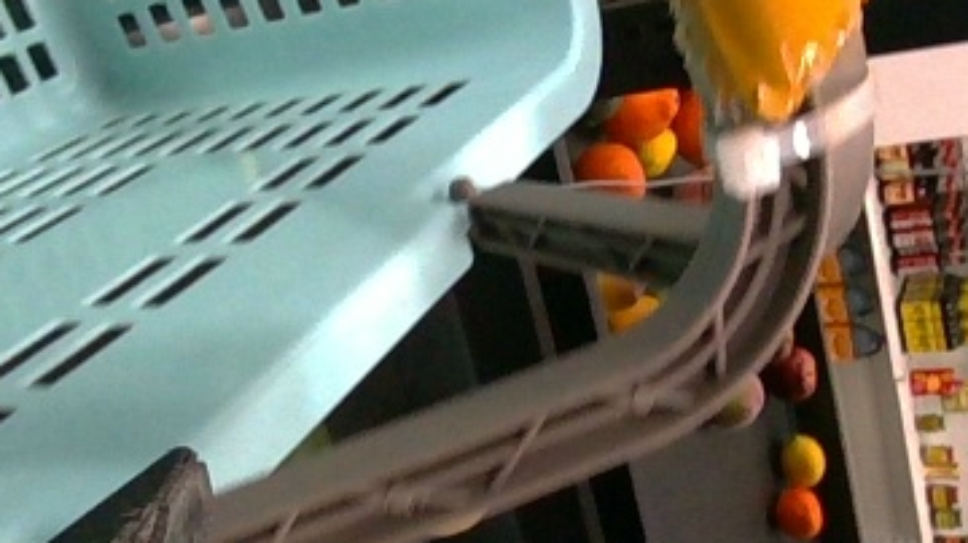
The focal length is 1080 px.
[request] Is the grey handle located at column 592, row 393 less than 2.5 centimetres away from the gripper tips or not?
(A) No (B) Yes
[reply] (A) No
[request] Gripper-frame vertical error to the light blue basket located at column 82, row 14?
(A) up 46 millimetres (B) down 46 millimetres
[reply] (B) down 46 millimetres
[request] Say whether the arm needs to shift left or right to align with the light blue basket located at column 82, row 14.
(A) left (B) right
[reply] (A) left
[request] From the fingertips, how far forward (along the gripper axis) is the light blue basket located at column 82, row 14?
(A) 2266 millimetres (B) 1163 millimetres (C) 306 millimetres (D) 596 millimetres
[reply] (C) 306 millimetres
